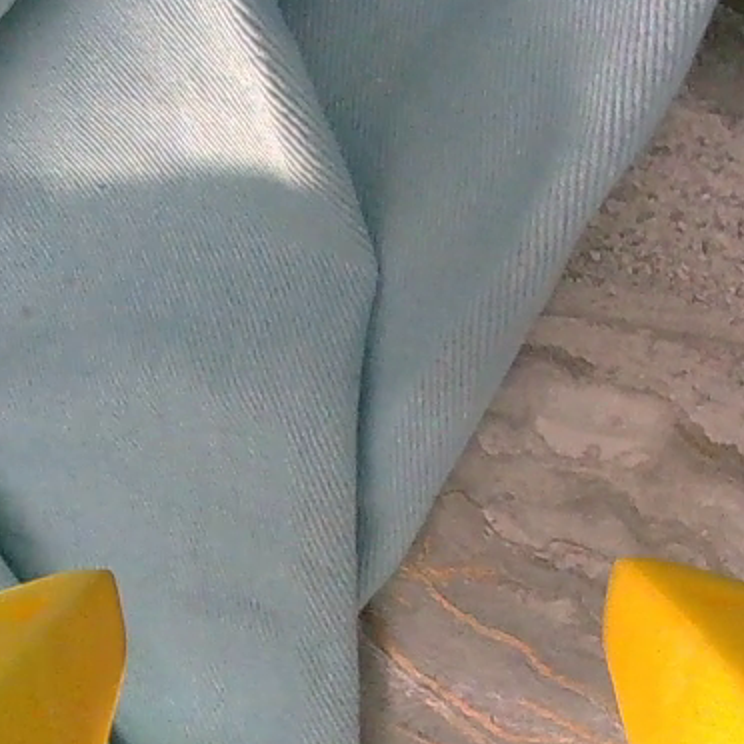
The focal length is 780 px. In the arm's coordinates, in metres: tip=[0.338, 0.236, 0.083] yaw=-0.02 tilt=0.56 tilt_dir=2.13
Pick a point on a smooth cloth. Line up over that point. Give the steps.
Smooth cloth: at (305, 101)
Spot straight below the gripper: (467, 488)
Error right in the picture ≈ -0.020 m
Error up in the picture ≈ 0.072 m
Picture right, in the arm's axes = (cos(yaw), sin(yaw)) = (cos(-0.02), sin(-0.02)) = (1.000, -0.020)
Picture up, in the arm's axes = (-sin(yaw), cos(yaw)) = (0.020, 1.000)
Move = error right × picture right + error up × picture up = -0.020 × (1.000, -0.020) + 0.072 × (0.020, 1.000) = (-0.019, 0.072) m
Goal = tip + move = (0.338, 0.236) + (-0.019, 0.072) = (0.319, 0.308) m
Distance to move = √((-0.019)² + 0.072²) = 0.074 m
Lined up already (within 0.02 m)? 0.074 ≥ 0.02, so no
